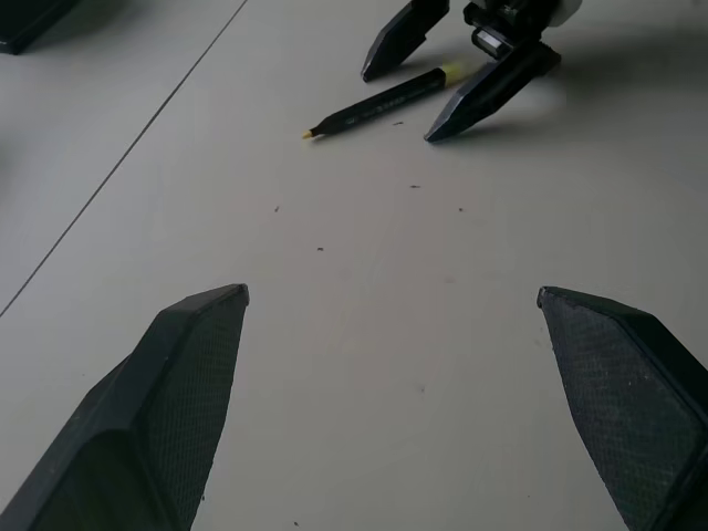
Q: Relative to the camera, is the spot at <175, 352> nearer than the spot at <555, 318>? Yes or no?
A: Yes
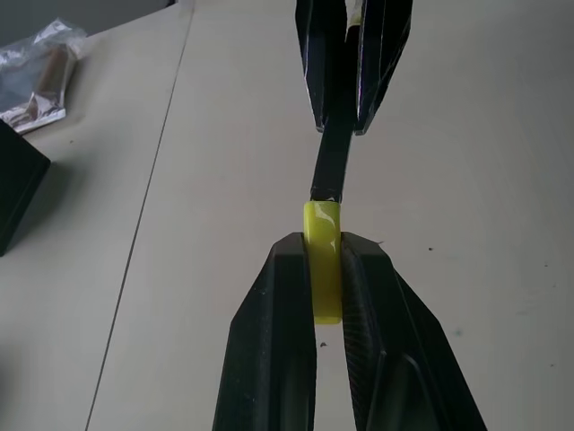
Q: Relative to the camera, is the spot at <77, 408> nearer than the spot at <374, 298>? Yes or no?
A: No
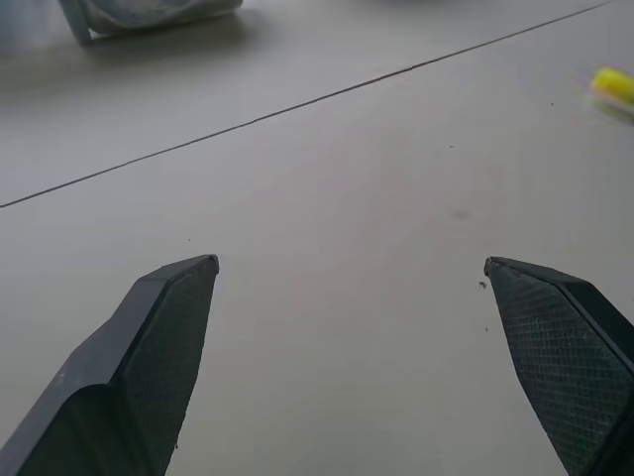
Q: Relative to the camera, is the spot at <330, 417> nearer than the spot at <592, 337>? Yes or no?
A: No
